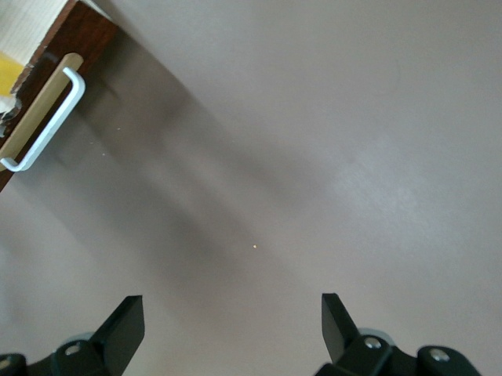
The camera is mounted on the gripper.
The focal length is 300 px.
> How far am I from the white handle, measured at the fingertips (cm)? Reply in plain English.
Around 36.1 cm to the white handle.
